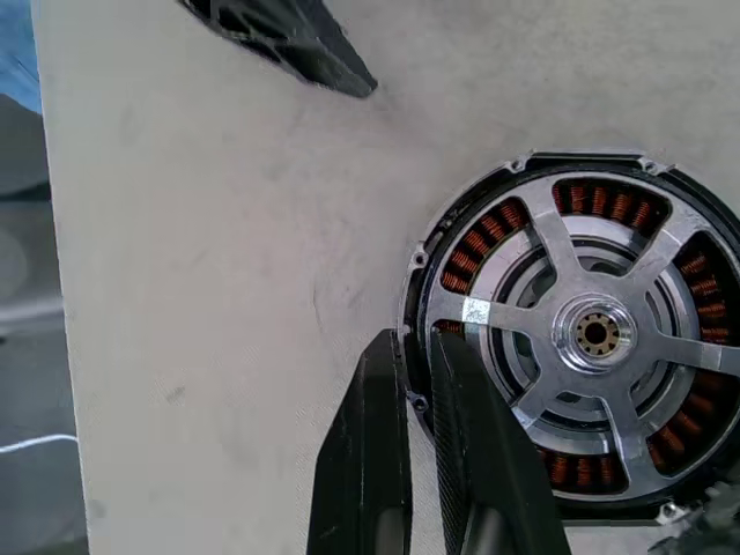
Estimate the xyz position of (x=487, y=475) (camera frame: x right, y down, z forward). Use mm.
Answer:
(17, 27, 62)

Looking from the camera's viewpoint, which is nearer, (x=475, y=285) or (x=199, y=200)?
(x=475, y=285)

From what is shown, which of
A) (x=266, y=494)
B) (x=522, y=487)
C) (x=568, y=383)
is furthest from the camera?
(x=266, y=494)

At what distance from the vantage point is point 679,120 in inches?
5.49

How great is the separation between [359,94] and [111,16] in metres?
0.102

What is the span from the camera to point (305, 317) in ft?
0.470

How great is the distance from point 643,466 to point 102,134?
188 millimetres

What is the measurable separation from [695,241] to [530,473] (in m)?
0.074

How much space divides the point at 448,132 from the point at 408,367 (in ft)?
0.261

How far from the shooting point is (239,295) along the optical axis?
0.147 metres

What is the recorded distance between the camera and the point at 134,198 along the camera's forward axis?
0.156 metres

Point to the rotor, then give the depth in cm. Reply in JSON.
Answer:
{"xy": [597, 335], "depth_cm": 10.0}

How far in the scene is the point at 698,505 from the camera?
94 mm

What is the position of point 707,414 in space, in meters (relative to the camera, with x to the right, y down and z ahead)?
(0.074, 0.030, 0.098)

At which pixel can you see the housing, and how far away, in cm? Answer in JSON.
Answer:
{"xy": [568, 335], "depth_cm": 10.0}

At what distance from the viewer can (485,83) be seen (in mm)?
148

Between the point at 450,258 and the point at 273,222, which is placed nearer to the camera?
the point at 450,258

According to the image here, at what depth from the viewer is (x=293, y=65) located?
0.426 ft

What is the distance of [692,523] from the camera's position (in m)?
0.094
